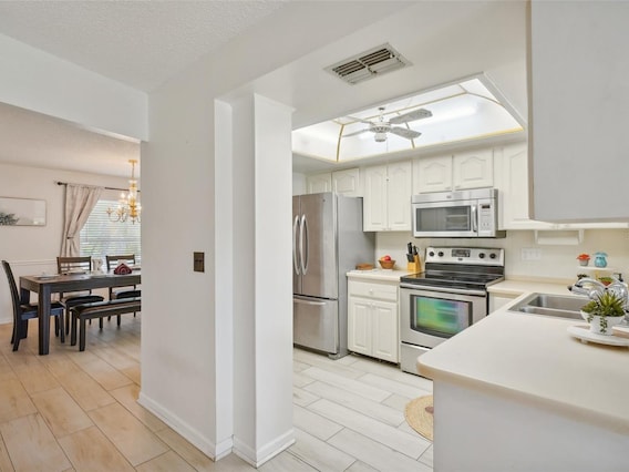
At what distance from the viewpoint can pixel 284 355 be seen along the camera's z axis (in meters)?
2.11

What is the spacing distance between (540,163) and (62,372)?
399cm

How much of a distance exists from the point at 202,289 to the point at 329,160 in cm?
227

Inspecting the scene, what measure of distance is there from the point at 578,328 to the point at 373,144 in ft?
8.48

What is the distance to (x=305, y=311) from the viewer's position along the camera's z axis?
377 centimetres

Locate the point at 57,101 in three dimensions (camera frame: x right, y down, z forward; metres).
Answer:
(-1.51, -0.79, 1.96)

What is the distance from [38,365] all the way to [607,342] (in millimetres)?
4434

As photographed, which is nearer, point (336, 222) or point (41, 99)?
point (41, 99)

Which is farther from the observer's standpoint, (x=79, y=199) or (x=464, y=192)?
(x=79, y=199)

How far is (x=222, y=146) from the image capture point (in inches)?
79.1

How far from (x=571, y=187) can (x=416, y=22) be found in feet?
2.67

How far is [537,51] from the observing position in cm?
109

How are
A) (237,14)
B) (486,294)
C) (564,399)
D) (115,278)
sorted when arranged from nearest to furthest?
(564,399) → (237,14) → (486,294) → (115,278)

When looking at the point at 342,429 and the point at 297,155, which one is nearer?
the point at 342,429

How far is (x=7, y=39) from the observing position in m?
1.77

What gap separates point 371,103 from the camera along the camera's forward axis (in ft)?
6.82

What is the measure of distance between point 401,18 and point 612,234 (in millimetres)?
2811

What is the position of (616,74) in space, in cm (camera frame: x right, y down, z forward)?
(87, -46, 99)

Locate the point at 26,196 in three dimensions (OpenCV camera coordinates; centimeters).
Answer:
(-431, -59, 500)

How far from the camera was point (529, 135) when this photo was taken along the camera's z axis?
3.70ft

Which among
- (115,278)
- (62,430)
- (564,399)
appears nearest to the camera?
(564,399)

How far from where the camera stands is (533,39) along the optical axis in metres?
1.10

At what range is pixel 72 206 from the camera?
541cm
